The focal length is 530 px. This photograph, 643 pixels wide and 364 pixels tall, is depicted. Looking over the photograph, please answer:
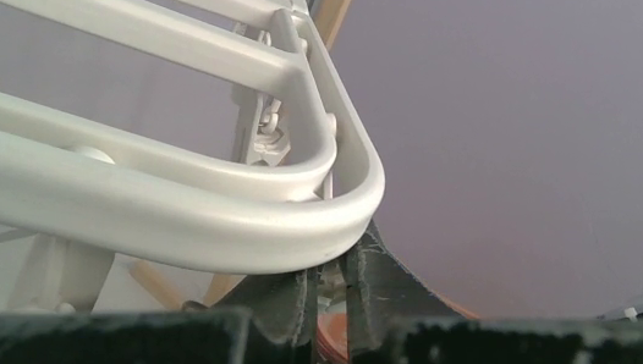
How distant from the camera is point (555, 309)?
0.748 m

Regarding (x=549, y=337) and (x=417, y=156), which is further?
(x=417, y=156)

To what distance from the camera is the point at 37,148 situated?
0.308 feet

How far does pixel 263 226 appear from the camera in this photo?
0.325 ft

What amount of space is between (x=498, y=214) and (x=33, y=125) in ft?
2.444

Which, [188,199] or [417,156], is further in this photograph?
[417,156]

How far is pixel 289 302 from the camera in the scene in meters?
0.083

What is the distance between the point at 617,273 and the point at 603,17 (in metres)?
0.337

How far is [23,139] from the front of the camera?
0.095 metres

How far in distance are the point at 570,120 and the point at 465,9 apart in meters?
0.219

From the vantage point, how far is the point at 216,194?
101 millimetres

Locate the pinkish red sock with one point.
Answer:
[335,334]

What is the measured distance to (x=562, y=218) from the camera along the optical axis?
2.360 ft

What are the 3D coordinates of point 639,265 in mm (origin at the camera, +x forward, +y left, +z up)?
(672, -417, -109)

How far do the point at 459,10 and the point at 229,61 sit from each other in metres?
0.653

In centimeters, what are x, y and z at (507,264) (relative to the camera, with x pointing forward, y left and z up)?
(77.9, -27.9, -12.3)

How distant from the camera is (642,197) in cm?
65.6
